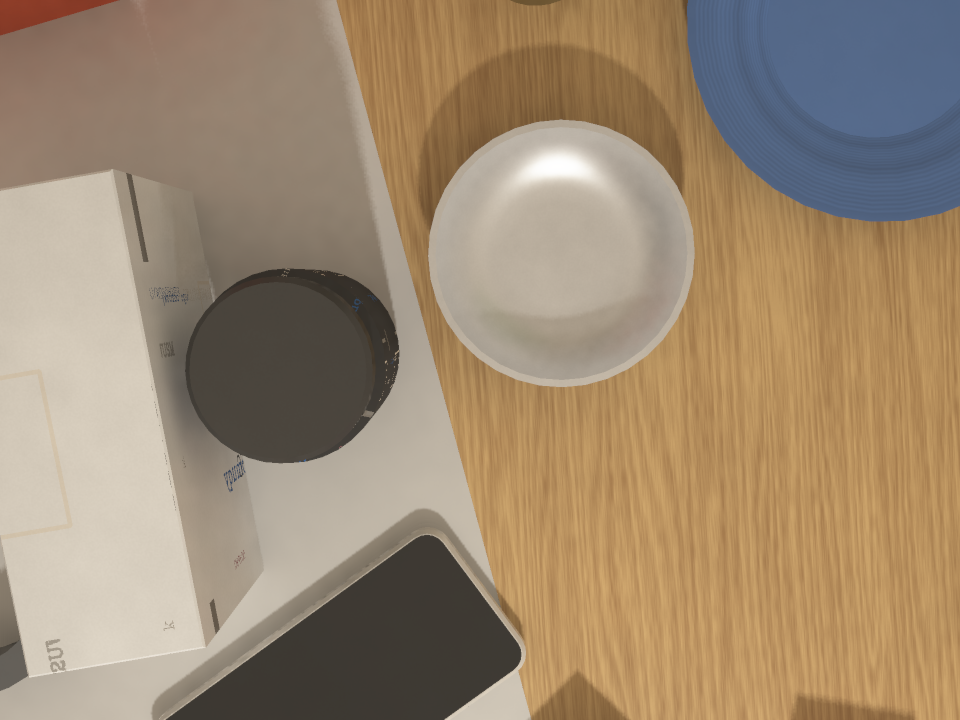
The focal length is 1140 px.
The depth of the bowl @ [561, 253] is 48.5cm.
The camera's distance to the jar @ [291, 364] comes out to 39.6cm.
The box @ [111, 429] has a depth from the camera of 38.8cm.
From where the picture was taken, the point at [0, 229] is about 38.3cm away.
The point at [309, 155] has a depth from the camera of 48.6cm.
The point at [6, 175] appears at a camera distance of 48.7cm.
